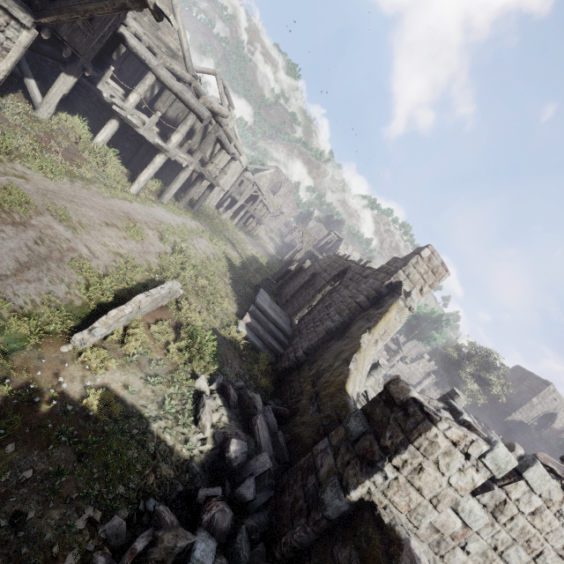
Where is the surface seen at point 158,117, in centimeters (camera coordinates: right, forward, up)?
(-536, 1222, 712)

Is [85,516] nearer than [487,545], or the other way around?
[85,516]

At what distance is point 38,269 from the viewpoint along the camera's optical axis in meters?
5.35

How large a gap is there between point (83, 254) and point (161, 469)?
5.02 meters

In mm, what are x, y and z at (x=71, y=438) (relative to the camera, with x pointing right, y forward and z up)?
(-3028, 4062, -2253)

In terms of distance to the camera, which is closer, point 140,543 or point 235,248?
point 140,543

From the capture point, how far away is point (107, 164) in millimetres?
11477

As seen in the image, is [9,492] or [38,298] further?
[38,298]

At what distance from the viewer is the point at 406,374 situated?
1022 inches

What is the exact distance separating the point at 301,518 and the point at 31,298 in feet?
19.3

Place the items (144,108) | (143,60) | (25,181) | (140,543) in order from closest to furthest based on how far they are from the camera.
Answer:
(140,543), (25,181), (143,60), (144,108)

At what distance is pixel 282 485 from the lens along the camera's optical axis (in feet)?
18.1

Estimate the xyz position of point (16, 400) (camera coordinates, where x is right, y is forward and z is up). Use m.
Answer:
(-3.56, 3.77, -1.59)

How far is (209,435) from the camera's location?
5.76m

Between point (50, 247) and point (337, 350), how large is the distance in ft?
25.3

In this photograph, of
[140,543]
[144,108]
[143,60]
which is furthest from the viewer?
[144,108]

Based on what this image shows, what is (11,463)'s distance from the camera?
3.41 m

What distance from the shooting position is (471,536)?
501 centimetres

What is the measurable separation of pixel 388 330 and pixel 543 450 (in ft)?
96.8

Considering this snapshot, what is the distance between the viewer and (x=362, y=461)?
4543 millimetres

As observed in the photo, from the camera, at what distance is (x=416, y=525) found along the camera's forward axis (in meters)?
4.45

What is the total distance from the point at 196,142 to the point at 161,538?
62.5 feet

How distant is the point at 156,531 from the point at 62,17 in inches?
483
